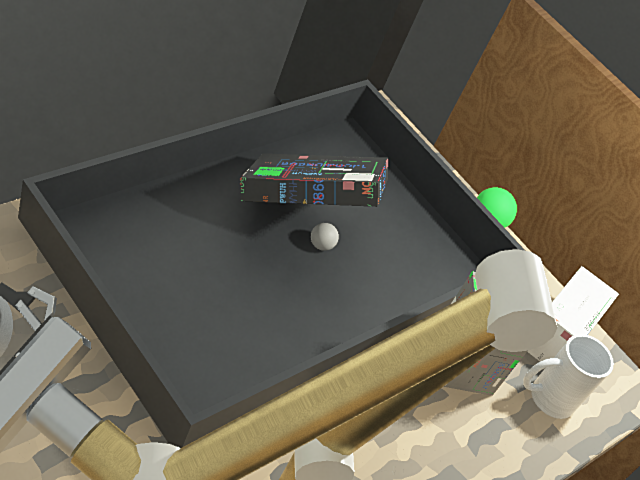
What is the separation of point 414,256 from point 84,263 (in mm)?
511

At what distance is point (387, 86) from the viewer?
3.353m

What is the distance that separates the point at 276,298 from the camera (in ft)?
4.638

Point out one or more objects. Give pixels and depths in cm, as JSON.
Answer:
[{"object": "mug", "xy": [566, 378], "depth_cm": 137.5}, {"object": "ball", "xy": [499, 204], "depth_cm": 158.9}]

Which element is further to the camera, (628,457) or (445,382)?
(628,457)

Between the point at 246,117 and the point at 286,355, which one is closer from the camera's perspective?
the point at 286,355

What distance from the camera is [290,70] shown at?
305.6 centimetres

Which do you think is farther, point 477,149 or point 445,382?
point 477,149

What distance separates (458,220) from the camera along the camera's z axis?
1.593 meters

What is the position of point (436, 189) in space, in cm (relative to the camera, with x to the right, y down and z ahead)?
(18.0, -7.8, 160.9)

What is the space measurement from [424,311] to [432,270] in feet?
0.547

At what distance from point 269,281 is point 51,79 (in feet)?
5.608

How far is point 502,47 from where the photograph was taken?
74.96 inches

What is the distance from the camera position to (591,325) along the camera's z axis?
1.448 metres

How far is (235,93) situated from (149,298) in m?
1.832

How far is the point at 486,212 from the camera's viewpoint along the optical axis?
154.7 cm

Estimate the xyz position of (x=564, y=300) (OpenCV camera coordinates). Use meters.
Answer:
(0.345, 0.085, 1.465)

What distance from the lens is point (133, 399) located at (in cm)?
125.0
